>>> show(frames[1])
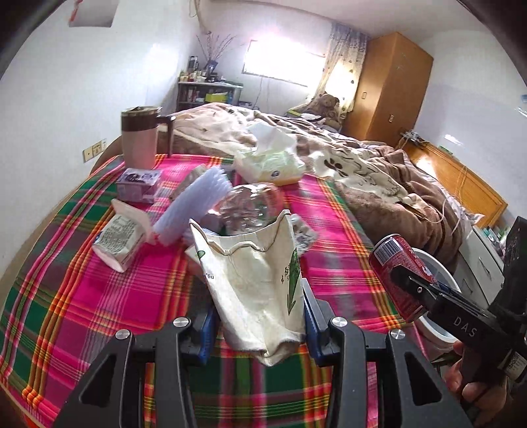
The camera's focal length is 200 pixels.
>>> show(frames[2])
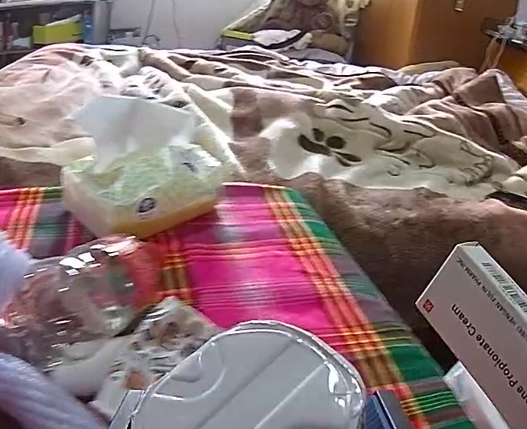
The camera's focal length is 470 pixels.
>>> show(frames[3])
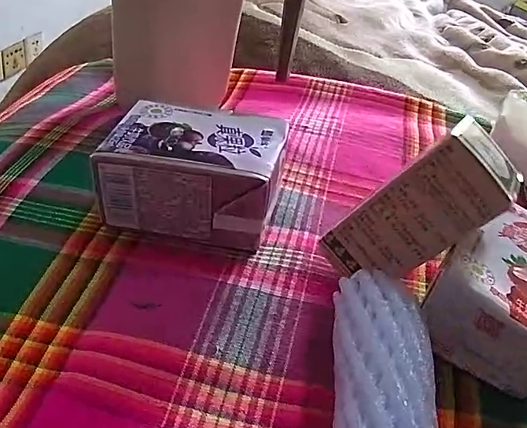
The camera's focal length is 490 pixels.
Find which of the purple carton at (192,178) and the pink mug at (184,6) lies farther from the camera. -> The pink mug.
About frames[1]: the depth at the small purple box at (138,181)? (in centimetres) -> About 26.6 cm.
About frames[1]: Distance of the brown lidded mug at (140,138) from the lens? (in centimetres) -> About 31.3 cm.
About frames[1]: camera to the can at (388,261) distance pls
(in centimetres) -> About 17.0 cm.
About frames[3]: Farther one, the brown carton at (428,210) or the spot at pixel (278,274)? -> The spot at pixel (278,274).
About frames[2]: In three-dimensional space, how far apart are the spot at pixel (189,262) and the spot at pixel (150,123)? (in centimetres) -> About 14.3 cm.
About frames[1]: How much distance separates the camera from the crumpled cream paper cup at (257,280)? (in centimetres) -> About 11.5 cm.
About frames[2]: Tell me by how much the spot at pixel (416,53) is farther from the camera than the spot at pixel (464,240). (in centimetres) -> About 133.7 cm.
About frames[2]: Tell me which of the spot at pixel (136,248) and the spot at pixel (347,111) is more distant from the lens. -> The spot at pixel (347,111).
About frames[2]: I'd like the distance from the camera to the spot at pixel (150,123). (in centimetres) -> About 43.7 cm.
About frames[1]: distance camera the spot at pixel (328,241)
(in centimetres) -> About 31.5 cm.
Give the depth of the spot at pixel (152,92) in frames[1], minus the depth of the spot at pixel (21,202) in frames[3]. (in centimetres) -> 114.6 cm.
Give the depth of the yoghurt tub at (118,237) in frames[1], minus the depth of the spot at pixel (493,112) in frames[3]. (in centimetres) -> -36.7 cm.
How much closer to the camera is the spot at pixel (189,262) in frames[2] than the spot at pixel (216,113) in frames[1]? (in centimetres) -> 67.1 cm.
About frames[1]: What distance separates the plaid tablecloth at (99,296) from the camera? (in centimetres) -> About 15.9 cm.
